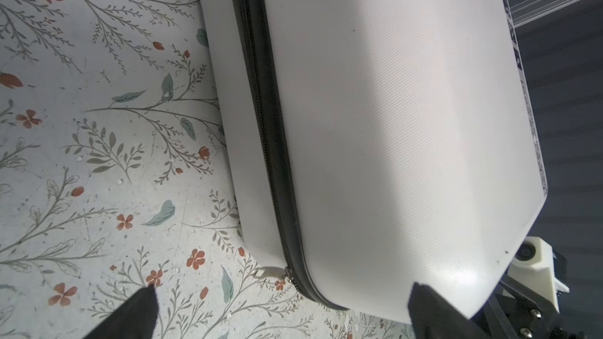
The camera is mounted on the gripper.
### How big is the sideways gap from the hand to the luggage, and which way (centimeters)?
Looks like 5.4 cm to the right.

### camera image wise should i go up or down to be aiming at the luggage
The answer is up.

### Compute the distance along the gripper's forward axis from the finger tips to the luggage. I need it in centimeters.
4.7 cm more.

